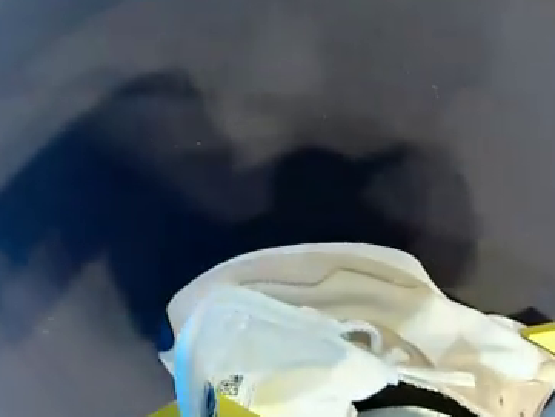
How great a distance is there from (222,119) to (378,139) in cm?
9.3

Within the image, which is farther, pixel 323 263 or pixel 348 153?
pixel 348 153

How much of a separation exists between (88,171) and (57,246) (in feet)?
0.19

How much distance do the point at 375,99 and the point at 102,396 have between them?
0.28m

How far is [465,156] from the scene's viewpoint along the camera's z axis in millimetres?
190

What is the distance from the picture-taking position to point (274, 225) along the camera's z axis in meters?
0.19

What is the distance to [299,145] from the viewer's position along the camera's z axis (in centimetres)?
18.8

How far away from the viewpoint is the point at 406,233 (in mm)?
190

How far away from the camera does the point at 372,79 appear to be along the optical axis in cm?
18.8

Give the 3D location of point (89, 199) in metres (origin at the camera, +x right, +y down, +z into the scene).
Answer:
(-0.119, -0.010, 0.184)

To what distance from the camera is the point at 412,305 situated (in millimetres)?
169

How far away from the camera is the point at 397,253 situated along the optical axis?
17.1 cm

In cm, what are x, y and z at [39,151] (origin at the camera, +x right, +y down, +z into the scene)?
(-16.3, -4.9, 18.3)

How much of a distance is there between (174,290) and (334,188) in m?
0.11

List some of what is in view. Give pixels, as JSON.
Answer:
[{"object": "tongue", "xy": [205, 403]}]

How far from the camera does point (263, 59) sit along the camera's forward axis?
18.7cm

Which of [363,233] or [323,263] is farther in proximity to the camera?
[363,233]
